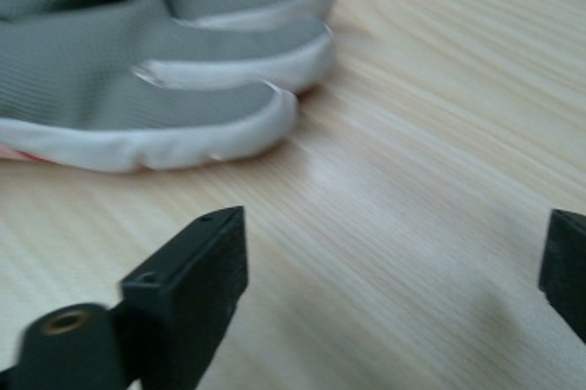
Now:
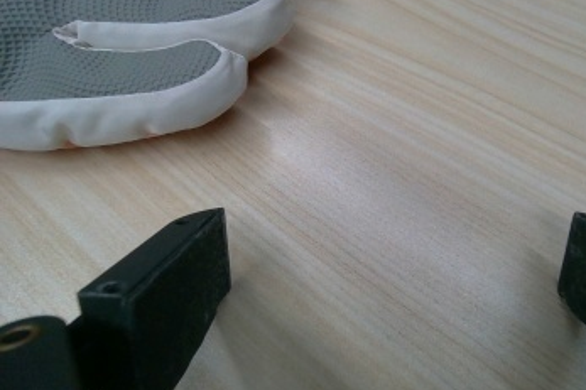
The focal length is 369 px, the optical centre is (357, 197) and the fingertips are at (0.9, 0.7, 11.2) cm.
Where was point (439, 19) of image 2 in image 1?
[462, 56]
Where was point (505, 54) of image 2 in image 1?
[521, 91]
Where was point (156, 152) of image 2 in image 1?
[214, 175]
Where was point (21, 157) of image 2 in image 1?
[100, 177]
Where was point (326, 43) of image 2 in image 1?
[361, 77]
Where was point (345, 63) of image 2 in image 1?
[377, 96]
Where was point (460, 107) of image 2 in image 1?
[479, 139]
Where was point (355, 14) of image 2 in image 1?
[386, 50]
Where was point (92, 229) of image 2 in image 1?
[160, 239]
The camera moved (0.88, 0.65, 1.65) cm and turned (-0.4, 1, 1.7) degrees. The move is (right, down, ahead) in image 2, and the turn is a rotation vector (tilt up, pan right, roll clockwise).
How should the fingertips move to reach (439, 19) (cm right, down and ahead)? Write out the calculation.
In image 1: (462, 56)
Lens distortion: small
Without the rotation = (462, 56) rotated by (0.4, -1, -1.7) degrees = (451, 51)
Parallax in y = 51 - 19 = 32 px
Pixels from centre = 51 - 197 = -146 px
Depth = (focal length * move down - pixels from centre * move ahead) / parallax = (369 * 0.65 - (-146) * 1.65) / 32 = (239.85 - (-240.9)) / 32 = 480.75 / 32 = 15.0 cm
Right of the camera = (x - centre x) * depth / focal length = (439 - 357) * 15.0 / 369 = 3.3 cm
Down from the camera = (y - centre y) * depth / focal length = (19 - 197) * 15.0 / 369 = -7.2 cm
Offset = (right, down, depth) - fingertips = (3.3, -7.2, 15.0) - (0.9, 0.7, 11.2) = (2.4, -7.9, 3.8) cm
Would closing now pinch that exact spot? no
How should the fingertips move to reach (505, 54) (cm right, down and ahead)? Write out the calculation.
In image 1: (521, 91)
Lens distortion: small
Without the rotation = (521, 91) rotated by (0.4, -1, -1.7) degrees = (510, 84)
Parallax in y = 84 - 54 = 30 px
Pixels from centre = 84 - 197 = -113 px
Depth = (focal length * move down - pixels from centre * move ahead) / parallax = (369 * 0.65 - (-113) * 1.65) / 30 = (239.85 - (-186.45)) / 30 = 426.3 / 30 = 14.2 cm
Right of the camera = (x - centre x) * depth / focal length = (505 - 357) * 14.2 / 369 = 5.7 cm
Down from the camera = (y - centre y) * depth / focal length = (54 - 197) * 14.2 / 369 = -5.5 cm
Offset = (right, down, depth) - fingertips = (5.7, -5.5, 14.2) - (0.9, 0.7, 11.2) = (4.8, -6.2, 3.0) cm
Would closing now pinch that exact spot? no
